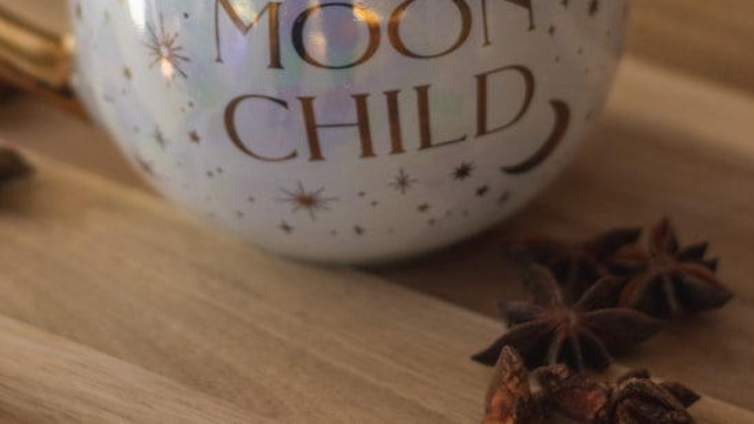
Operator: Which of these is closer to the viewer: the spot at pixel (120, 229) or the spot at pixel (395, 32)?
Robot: spot at pixel (395, 32)
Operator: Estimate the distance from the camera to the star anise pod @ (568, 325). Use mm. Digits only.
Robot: 418
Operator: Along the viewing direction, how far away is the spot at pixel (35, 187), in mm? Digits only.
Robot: 459
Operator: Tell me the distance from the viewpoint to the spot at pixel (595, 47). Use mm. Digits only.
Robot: 415
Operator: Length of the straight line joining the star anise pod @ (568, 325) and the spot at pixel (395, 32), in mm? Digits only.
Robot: 67
